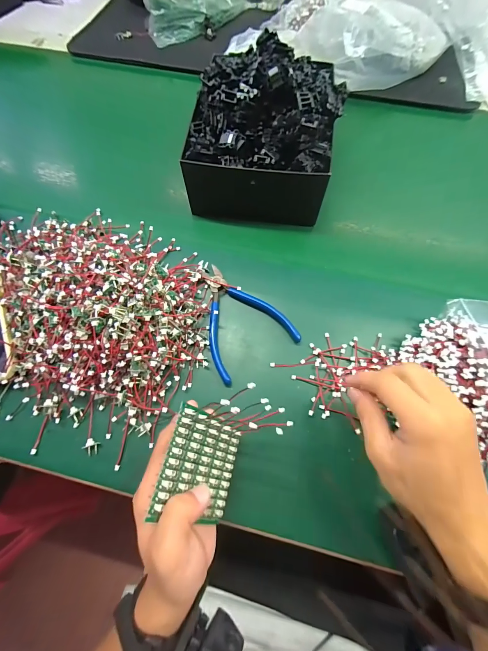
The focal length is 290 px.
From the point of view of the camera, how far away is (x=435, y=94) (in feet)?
1.770

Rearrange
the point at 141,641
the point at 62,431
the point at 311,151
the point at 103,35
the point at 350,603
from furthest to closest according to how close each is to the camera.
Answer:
the point at 103,35 > the point at 350,603 > the point at 311,151 > the point at 62,431 > the point at 141,641

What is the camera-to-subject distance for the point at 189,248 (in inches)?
15.48

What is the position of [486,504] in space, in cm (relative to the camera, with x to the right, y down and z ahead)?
(16.2, 12.0, 19.4)

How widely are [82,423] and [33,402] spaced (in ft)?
0.193

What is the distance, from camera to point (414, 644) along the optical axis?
1.773 ft

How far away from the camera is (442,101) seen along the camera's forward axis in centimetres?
53.3

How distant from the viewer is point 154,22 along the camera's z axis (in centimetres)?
59.4

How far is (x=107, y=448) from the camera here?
1.000 feet

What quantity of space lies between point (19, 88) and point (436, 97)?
990mm

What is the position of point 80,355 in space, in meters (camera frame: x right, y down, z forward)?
(-0.169, 0.031, 0.300)

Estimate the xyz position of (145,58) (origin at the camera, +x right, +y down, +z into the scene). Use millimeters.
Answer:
(-200, -542, 589)

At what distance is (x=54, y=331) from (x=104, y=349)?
64 mm

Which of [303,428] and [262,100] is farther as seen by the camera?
[262,100]

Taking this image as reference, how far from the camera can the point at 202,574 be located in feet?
0.760

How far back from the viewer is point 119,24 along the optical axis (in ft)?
2.157

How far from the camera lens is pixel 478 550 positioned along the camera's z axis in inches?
7.30

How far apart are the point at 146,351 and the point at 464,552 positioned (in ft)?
0.991

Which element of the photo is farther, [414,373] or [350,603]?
[350,603]

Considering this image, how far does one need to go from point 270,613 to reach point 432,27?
0.946m

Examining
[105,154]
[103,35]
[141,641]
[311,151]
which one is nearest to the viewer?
[141,641]

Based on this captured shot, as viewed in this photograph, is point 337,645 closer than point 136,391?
No

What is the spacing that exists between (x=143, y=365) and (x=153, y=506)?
140 millimetres
